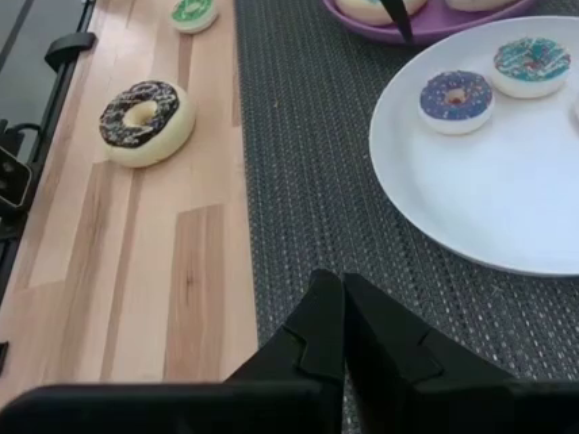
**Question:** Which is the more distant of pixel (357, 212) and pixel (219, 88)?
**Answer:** pixel (219, 88)

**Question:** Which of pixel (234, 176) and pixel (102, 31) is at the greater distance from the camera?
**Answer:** pixel (102, 31)

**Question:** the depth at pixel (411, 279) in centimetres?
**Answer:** 25.5

